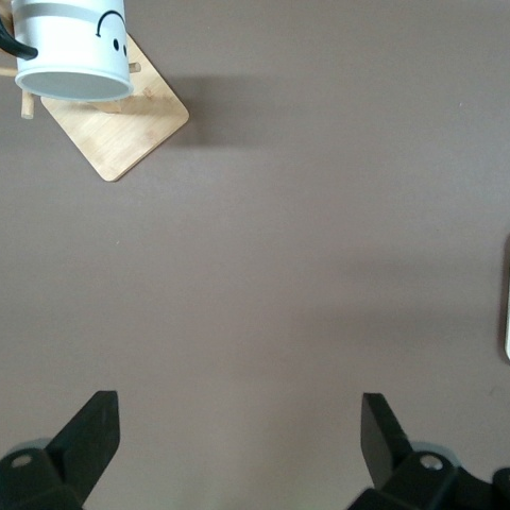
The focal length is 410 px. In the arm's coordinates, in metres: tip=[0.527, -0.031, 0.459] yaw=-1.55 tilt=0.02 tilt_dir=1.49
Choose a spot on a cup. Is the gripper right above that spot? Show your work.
Cup: pixel (71, 47)
Going straight down, the gripper lands at: (266, 274)
Error right in the image: about -0.140 m
Error up in the image: about 0.214 m
Image right, in the arm's axes = (cos(yaw), sin(yaw)) = (cos(-1.55), sin(-1.55)) = (0.021, -1.000)
Image up, in the arm's axes = (-sin(yaw), cos(yaw)) = (1.000, 0.021)
Move = error right * image right + error up * image up = -0.140 * (0.021, -1.000) + 0.214 * (1.000, 0.021) = (0.211, 0.144) m
New position = tip + move = (0.527, -0.031) + (0.211, 0.144) = (0.738, 0.113) m
Length of the move = sqrt(0.211^2 + 0.144^2) = 0.255 m
Lined up (within 0.02 m)? 0.255 >= 0.02, so no
